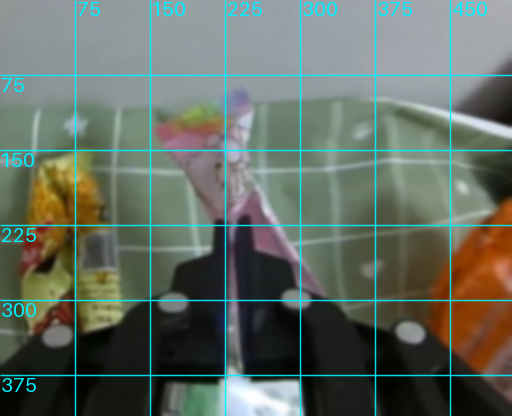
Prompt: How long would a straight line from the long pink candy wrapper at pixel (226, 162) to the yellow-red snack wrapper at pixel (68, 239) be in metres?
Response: 0.098 m

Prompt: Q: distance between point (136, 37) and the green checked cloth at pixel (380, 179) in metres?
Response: 0.183 m

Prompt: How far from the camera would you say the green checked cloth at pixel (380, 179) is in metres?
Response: 0.247 m

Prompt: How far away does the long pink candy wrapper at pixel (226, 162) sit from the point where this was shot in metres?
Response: 0.118 m

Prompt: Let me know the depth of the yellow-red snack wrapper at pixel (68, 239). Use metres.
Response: 0.162 m

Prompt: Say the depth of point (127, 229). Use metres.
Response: 0.196 m

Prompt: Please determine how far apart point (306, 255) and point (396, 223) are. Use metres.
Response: 0.070 m

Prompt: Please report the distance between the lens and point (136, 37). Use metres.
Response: 0.171 m

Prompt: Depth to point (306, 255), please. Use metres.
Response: 0.242 m

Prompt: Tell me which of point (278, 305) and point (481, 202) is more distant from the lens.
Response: point (481, 202)

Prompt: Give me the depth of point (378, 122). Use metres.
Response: 0.246 m

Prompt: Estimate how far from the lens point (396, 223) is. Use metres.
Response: 0.251 m

